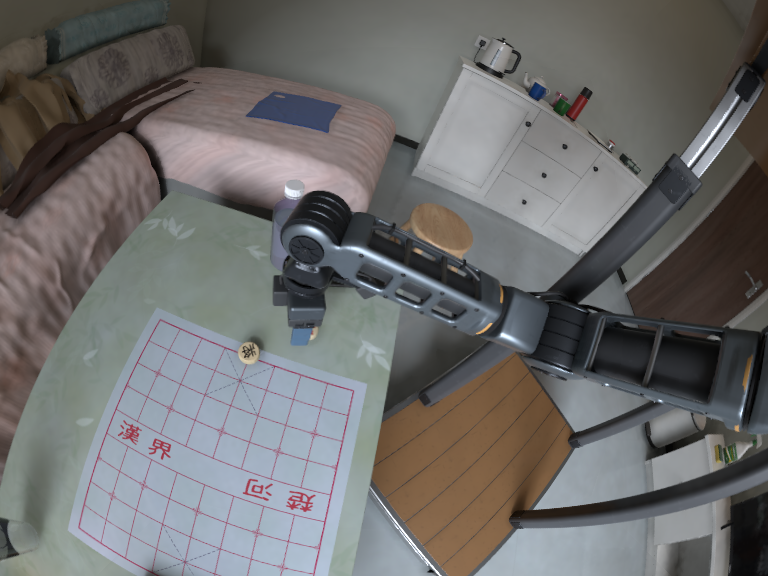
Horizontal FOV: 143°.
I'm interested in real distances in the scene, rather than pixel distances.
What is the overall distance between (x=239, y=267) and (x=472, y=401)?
2.579 feet

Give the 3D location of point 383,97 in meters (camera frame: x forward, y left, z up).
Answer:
(1.878, 0.004, 1.343)

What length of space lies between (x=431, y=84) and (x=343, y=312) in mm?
1866

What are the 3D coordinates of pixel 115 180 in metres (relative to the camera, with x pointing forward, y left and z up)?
(0.654, 0.836, 0.335)

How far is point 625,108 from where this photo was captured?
147.0cm

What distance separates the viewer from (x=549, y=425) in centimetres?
94.3

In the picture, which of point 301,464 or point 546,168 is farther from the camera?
point 546,168

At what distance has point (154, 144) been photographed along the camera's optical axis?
31.62 inches

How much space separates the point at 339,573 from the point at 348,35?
244.9cm

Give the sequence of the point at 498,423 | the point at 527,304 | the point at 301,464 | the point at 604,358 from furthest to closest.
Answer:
the point at 498,423, the point at 301,464, the point at 527,304, the point at 604,358

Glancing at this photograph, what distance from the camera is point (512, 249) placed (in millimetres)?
1767

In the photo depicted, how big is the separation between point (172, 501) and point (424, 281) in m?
0.500

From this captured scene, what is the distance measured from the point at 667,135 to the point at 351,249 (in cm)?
280.9

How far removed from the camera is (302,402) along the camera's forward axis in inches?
19.21

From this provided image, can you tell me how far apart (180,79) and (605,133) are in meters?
2.716

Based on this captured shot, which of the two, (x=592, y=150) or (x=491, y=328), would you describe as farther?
(x=592, y=150)

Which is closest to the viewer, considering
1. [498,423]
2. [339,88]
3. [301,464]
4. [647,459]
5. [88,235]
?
[301,464]

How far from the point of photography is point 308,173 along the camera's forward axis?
0.873 metres

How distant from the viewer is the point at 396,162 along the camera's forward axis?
1.928m

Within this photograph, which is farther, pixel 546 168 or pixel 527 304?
pixel 546 168

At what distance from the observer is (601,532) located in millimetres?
826

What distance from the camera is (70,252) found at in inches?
21.02

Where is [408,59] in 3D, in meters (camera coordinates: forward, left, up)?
(1.636, -0.162, 1.511)
